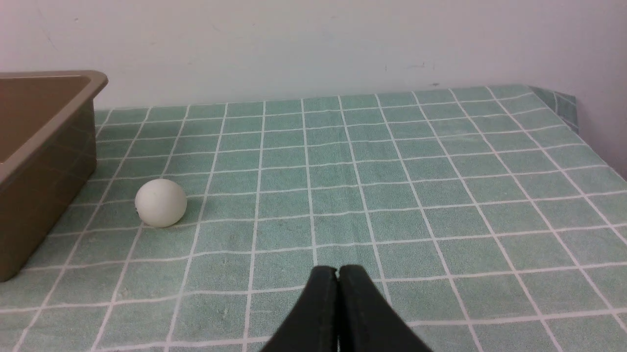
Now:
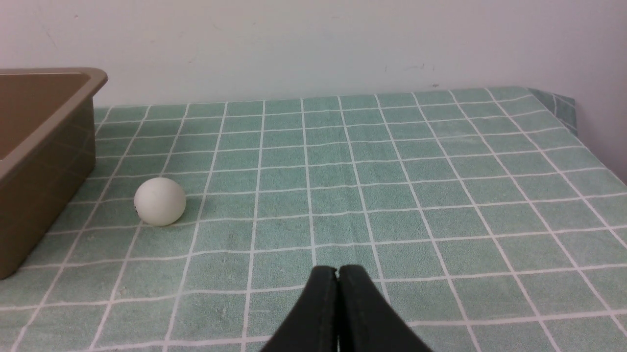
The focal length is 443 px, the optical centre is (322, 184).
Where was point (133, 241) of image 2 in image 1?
[135, 242]
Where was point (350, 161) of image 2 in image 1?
[351, 161]
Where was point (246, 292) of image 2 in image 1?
[247, 293]
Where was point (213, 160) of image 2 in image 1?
[214, 161]
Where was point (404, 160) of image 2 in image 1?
[405, 159]
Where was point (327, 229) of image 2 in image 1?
[328, 229]
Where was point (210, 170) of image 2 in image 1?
[211, 171]
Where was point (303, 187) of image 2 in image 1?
[304, 187]
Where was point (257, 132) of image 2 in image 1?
[258, 132]
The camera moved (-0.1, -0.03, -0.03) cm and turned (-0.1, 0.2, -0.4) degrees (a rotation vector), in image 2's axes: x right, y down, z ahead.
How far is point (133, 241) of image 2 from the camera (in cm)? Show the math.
Same point in image 1: (135, 242)
Lens distortion: small
Corrected for the turn = (135, 242) rotated by (0.1, -0.2, 0.4) degrees = (133, 240)
Parallax in y = 240 - 241 = -1 px, too small to triangulate
Depth by eye ~ 36.9 cm
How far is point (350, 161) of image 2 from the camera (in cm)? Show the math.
Same point in image 1: (351, 161)
Lens distortion: small
Corrected for the turn = (351, 161) rotated by (0.1, -0.2, 0.4) degrees = (350, 160)
Parallax in y = 160 - 161 = -1 px, too small to triangulate
Depth by eye ~ 45.7 cm
